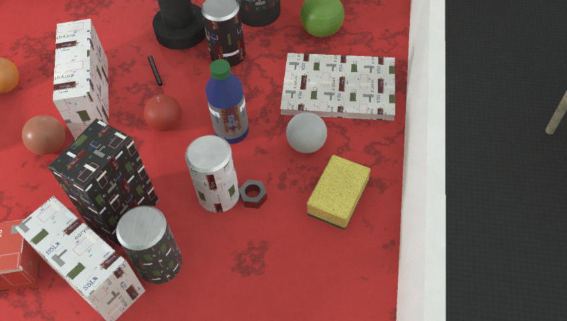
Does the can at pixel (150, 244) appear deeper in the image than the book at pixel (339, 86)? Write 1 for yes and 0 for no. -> 0
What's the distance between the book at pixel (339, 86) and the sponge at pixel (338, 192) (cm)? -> Approx. 23.1cm.
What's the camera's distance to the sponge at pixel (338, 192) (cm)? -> Approx. 88.4cm.
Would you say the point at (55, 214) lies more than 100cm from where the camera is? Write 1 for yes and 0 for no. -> 0
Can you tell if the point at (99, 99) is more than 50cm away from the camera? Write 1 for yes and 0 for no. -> 1
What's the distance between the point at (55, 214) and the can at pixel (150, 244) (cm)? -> Approx. 15.2cm.
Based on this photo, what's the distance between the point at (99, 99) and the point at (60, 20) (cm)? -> Approx. 29.9cm.
